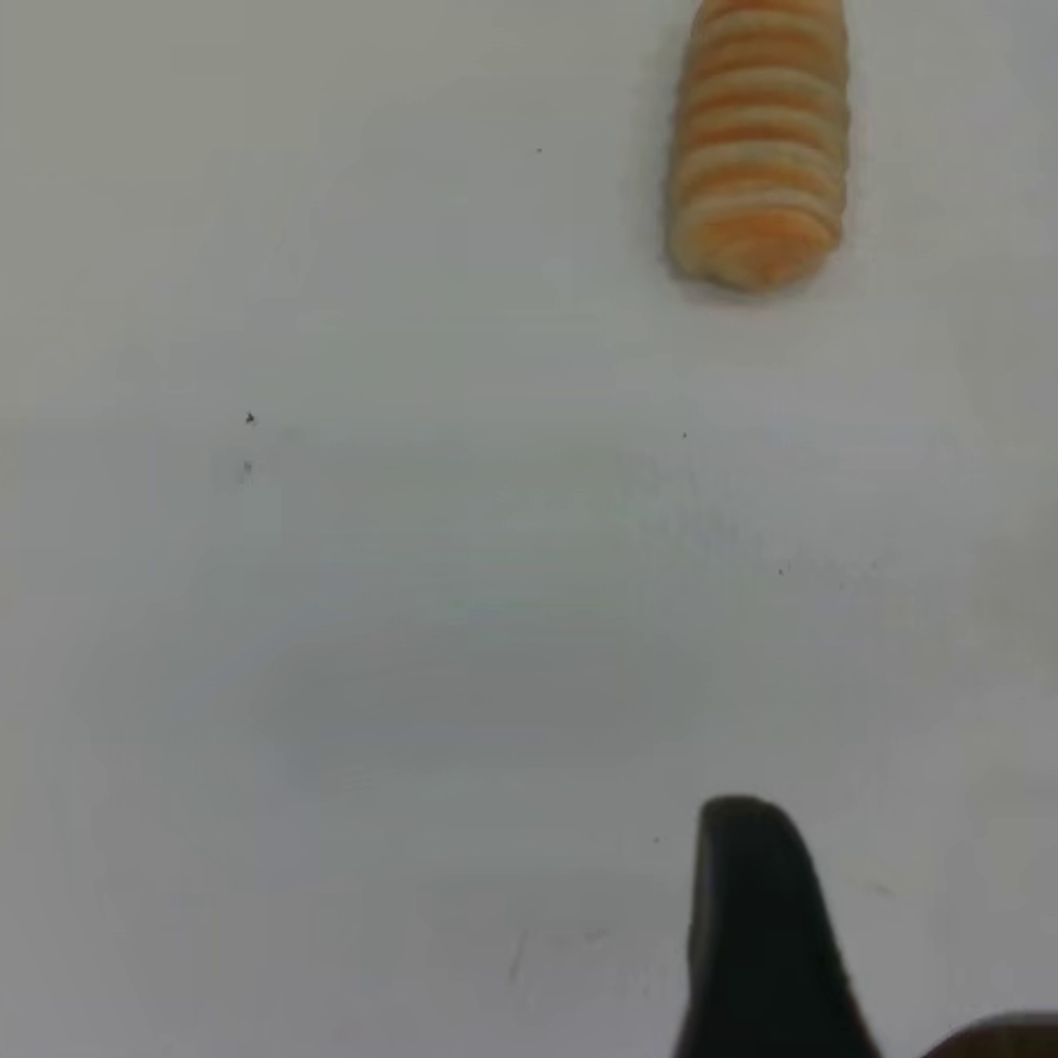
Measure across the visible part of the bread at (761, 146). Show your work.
True size ≈ 6.3 cm
Edges: (675, 146), (847, 146)
Apparent size = 847 - 675 = 172 px
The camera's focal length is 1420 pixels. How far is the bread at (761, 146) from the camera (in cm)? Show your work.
Depth = focal length * true size / apparent size = 1420 * 6.3 / 172 = 52.0 cm
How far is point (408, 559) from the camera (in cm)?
48.9
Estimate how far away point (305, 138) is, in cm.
57.2
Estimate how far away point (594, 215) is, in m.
0.556
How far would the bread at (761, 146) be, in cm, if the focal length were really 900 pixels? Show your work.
Depth = focal length * true size / apparent size = 900 * 6.3 / 172 = 33.0 cm
